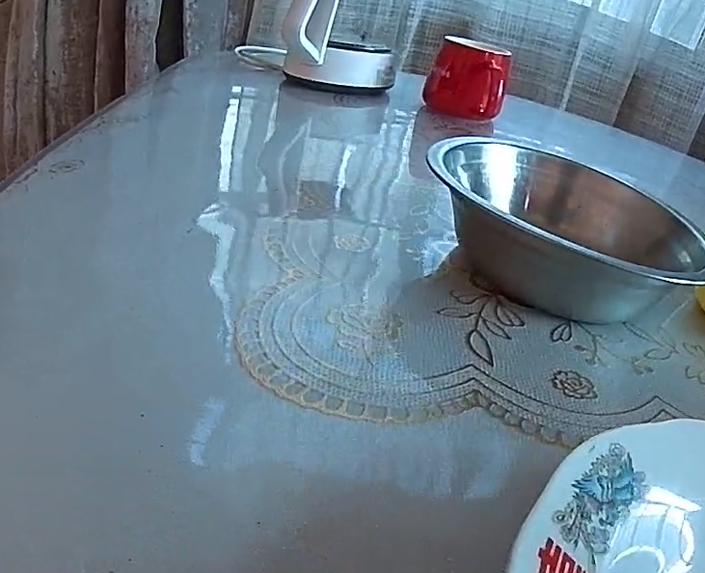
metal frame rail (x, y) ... no metal frame rail in this image
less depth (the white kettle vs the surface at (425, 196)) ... the surface at (425, 196)
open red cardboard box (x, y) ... no open red cardboard box visible
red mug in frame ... yes
